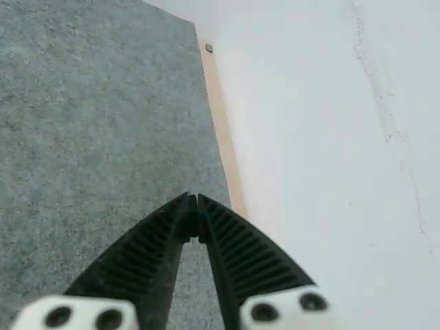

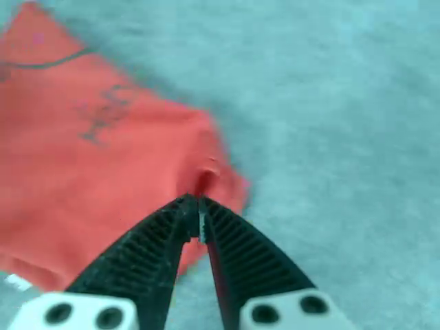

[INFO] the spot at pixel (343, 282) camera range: 10.1 inches
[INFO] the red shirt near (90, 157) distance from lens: 8.2 inches
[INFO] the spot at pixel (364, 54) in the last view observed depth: 8.3 inches
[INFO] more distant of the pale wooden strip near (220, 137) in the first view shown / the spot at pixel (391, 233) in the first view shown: the pale wooden strip near (220, 137) in the first view shown
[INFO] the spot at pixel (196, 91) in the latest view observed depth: 8.1 inches
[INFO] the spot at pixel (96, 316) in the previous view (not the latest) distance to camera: 2.8 inches
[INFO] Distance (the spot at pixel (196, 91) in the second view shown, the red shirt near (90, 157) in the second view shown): 3.3 inches
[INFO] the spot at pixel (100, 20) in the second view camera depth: 7.5 inches
